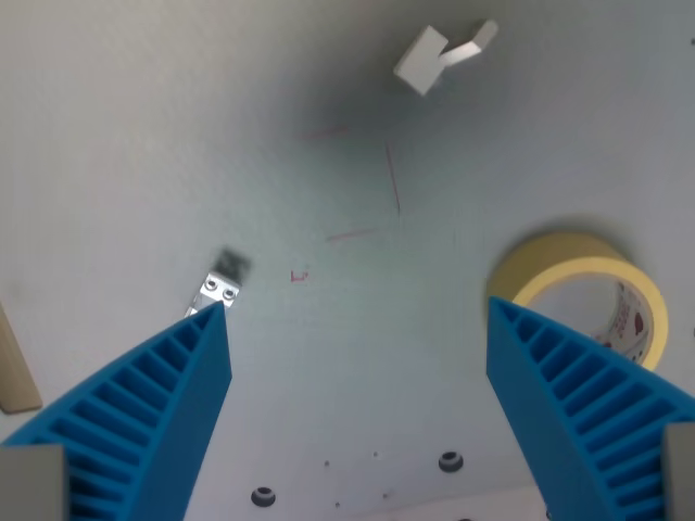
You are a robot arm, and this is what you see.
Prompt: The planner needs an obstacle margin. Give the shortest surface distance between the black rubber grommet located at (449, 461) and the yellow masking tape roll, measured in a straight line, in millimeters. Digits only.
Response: 126

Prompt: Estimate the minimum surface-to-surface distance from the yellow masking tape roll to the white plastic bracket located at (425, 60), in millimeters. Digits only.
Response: 115

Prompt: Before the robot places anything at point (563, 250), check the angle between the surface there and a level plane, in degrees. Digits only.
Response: 88

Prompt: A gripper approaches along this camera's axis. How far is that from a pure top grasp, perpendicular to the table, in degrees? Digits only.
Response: 21

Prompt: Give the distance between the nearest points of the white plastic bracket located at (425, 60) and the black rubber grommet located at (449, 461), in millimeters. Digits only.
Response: 259

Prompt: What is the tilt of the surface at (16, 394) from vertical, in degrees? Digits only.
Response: 75

